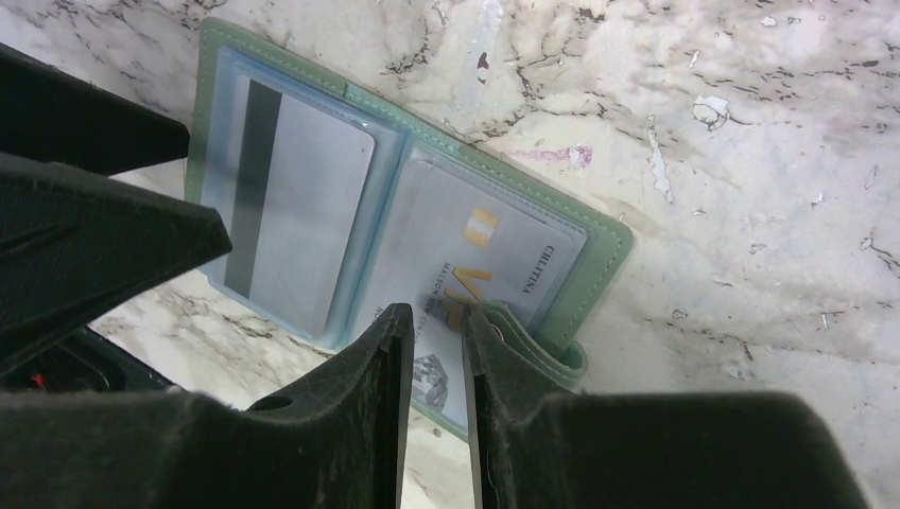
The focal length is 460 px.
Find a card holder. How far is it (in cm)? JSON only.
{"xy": [379, 216], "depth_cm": 15.7}
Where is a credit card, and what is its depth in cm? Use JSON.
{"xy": [477, 246], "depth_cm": 14.8}
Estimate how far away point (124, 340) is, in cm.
26.8
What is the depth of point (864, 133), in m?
0.103
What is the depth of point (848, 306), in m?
0.115
